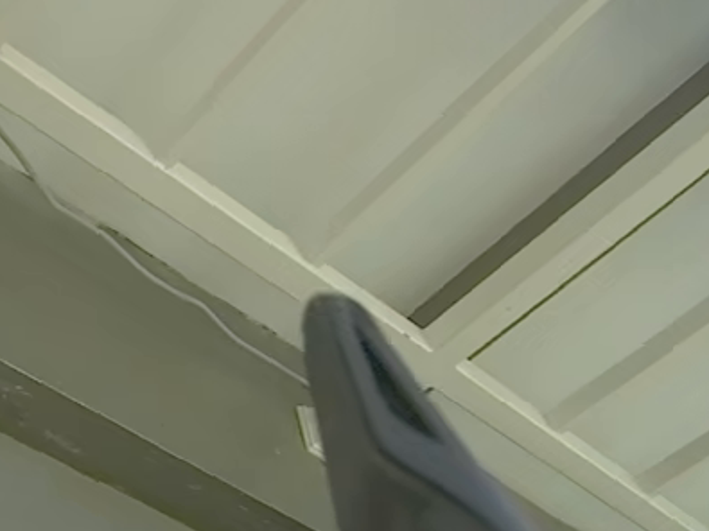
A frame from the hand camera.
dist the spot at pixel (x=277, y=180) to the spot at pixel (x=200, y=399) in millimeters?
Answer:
It's about 328 mm.
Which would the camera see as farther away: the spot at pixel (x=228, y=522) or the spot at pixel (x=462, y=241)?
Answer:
My answer is the spot at pixel (x=462, y=241).
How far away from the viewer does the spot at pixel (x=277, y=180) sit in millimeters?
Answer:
Somewhere near 1130 mm.
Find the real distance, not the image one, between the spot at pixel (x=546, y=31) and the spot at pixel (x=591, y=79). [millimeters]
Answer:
~269 mm
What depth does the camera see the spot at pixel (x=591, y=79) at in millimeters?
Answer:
Close to 1084 mm.
